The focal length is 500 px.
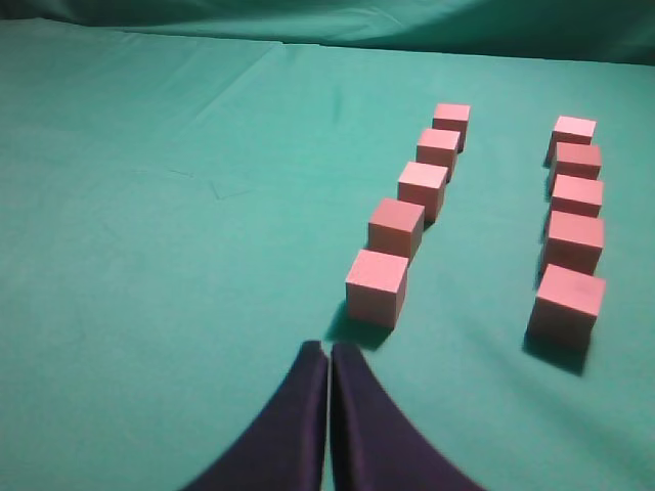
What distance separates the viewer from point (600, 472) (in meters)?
0.21

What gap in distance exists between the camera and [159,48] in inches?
27.26

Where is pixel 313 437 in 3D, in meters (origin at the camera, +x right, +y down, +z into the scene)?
(-0.003, 0.034, 0.081)

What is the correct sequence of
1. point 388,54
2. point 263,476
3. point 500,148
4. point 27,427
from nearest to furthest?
point 263,476
point 27,427
point 500,148
point 388,54

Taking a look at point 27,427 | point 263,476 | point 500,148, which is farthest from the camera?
point 500,148

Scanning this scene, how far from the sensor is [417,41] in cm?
66.3

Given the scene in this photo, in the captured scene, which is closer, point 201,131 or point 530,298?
point 530,298

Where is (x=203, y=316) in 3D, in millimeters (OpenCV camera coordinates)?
(-74, 52, 294)

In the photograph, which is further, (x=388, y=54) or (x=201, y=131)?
(x=388, y=54)

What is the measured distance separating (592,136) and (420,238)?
7.04 inches

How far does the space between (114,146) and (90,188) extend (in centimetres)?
7.2

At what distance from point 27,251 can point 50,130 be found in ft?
0.67

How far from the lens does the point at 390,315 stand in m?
0.28

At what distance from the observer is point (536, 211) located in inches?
13.82

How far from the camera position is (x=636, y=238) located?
1.060 feet

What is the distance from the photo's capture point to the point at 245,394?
253 mm

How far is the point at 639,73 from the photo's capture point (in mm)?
525

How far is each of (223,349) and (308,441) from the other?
0.684 feet

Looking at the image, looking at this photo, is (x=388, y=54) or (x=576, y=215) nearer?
(x=576, y=215)

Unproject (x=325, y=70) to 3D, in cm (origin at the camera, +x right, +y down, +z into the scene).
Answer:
(-0.5, -18.5, 59.3)

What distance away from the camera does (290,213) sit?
367mm

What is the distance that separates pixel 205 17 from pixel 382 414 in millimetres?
769
